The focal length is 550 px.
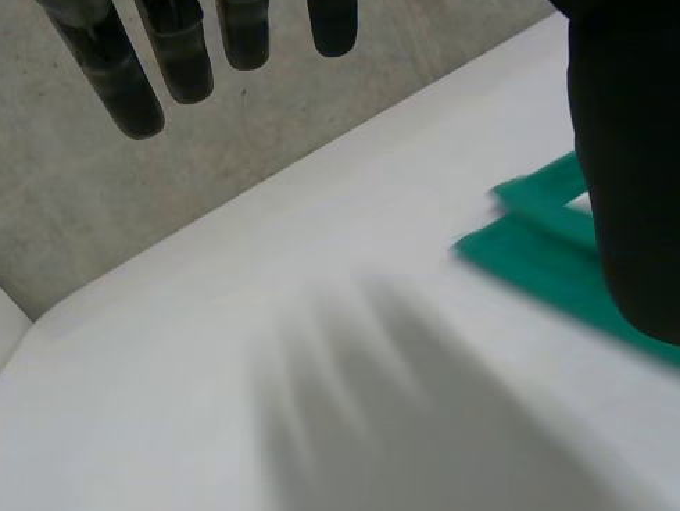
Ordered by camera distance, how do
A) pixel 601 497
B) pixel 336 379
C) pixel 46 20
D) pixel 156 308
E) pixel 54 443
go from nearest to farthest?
pixel 601 497
pixel 336 379
pixel 54 443
pixel 156 308
pixel 46 20

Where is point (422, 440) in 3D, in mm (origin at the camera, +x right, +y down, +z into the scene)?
(31, 69, 202)

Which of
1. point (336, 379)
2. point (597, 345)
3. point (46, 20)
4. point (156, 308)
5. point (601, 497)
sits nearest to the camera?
point (601, 497)

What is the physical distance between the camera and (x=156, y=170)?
640 mm

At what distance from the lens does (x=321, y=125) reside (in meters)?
0.664

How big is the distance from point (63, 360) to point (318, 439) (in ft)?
1.117

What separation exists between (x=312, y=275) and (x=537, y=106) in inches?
9.22

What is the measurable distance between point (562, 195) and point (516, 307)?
0.302ft

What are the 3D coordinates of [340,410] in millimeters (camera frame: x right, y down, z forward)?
(0, 68, 240)

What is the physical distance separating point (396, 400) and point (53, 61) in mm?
550

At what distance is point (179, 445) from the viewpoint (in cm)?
27.9

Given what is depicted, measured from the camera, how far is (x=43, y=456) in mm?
343

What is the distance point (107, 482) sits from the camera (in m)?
0.283

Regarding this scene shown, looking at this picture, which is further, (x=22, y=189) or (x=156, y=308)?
(x=22, y=189)

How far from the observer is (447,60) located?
671 mm

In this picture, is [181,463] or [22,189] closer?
[181,463]

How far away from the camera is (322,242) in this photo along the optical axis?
0.412 m

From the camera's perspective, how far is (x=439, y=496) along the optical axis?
0.178 meters

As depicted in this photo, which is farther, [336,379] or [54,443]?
[54,443]

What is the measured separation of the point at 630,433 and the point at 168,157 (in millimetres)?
580

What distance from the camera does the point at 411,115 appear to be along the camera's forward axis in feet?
1.950

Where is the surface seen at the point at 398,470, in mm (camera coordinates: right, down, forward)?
(21, 78, 196)

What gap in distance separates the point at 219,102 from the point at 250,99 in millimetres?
35
